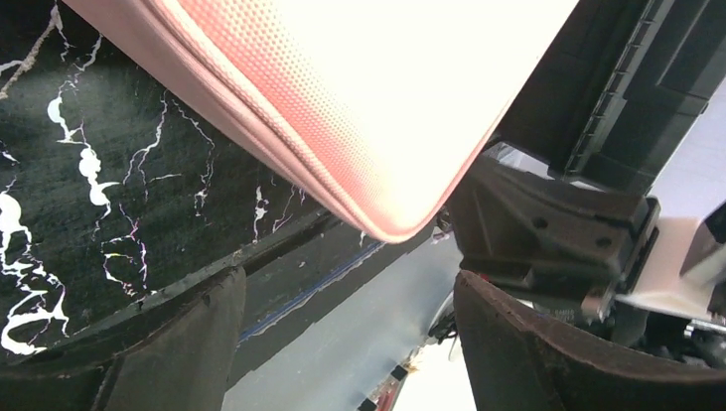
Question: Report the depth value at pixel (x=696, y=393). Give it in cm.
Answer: 4.6

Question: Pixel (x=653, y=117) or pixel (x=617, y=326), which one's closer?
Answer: pixel (x=617, y=326)

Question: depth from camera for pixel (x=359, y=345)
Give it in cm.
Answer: 60.0

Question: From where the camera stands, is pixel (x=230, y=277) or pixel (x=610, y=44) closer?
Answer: pixel (x=230, y=277)

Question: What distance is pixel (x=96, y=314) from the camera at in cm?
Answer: 21.3

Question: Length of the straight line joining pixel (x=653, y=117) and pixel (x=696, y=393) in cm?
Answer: 58.2

